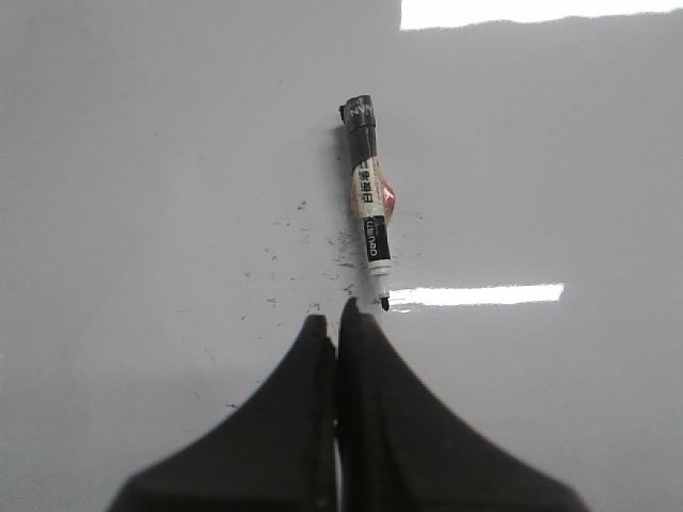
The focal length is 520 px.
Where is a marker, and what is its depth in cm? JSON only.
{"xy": [374, 197], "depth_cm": 32.7}
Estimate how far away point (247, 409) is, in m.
0.081
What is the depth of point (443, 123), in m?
0.362
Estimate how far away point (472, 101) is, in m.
0.364
